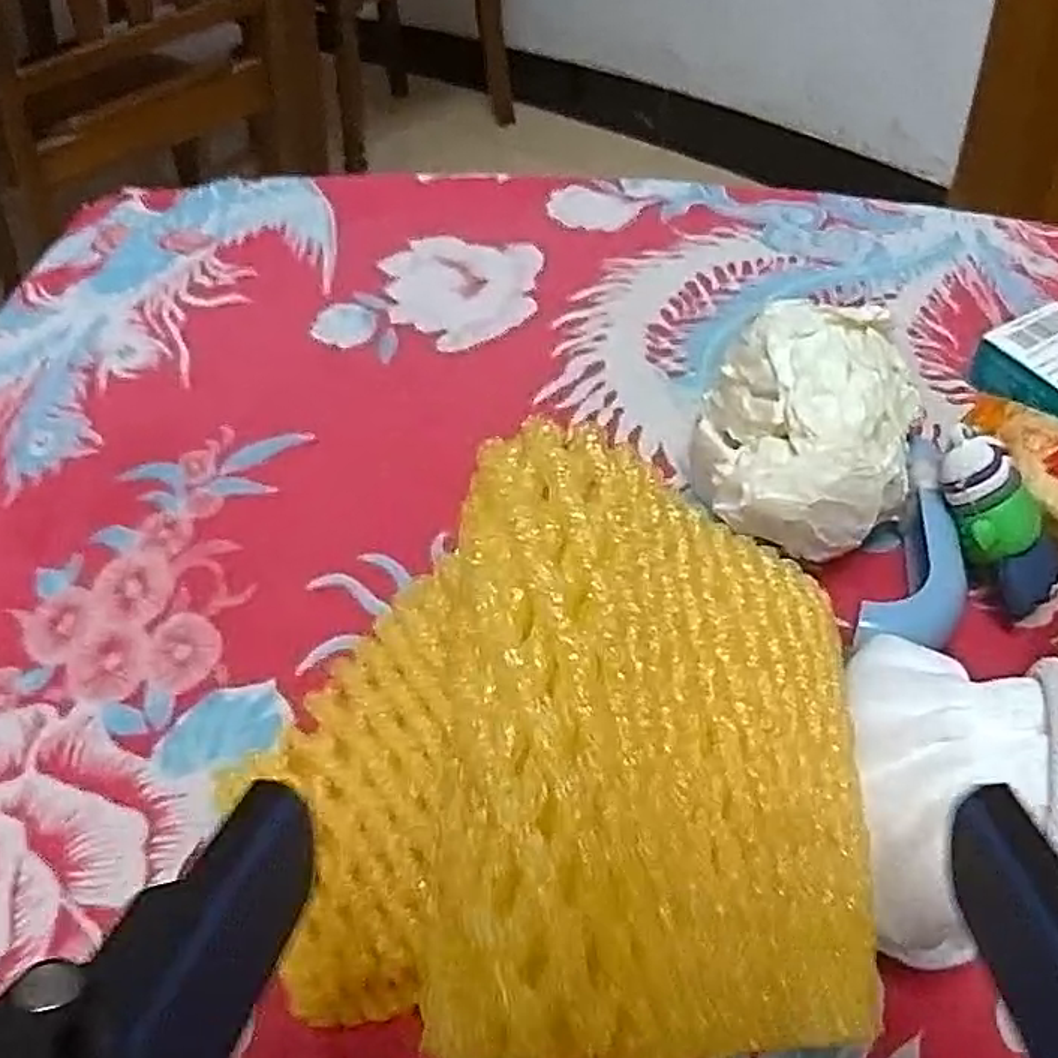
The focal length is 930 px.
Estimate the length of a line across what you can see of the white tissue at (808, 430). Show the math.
Actual size ≈ 5.2 cm
Opposite edges: (698, 416), (906, 443)
Size in pixels = √((906 − 698)² + (443 − 416)²) = 210 px
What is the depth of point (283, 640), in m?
0.202
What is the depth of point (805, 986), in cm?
11.4
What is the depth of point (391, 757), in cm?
14.3
